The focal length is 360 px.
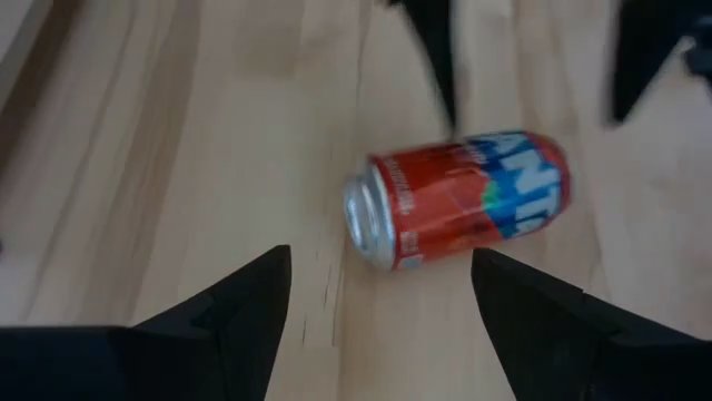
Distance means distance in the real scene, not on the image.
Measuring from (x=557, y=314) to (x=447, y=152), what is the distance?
11.7 cm

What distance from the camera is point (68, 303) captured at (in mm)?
186

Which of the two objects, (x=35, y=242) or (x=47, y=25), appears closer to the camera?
(x=35, y=242)

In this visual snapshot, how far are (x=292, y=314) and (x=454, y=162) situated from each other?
12.2cm

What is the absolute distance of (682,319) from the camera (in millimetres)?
249

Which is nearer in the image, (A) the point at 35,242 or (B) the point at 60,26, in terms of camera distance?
(A) the point at 35,242

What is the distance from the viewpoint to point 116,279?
19.4 centimetres

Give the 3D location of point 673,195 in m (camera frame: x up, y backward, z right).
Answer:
(0.007, -0.285, 0.252)

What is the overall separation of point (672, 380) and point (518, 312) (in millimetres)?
35

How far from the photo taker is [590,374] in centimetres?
6.3

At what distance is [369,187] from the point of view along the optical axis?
17.0 centimetres

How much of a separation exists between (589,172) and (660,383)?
10.55 inches

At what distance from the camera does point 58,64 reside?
0.753ft

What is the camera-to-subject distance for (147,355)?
40 mm

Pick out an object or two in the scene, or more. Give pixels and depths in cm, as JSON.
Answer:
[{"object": "can", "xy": [467, 201], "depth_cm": 16.8}]

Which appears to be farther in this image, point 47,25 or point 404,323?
point 47,25

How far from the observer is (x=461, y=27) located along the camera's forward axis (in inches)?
11.96

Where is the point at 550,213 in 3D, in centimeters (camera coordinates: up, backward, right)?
(-0.4, -18.1, 9.7)
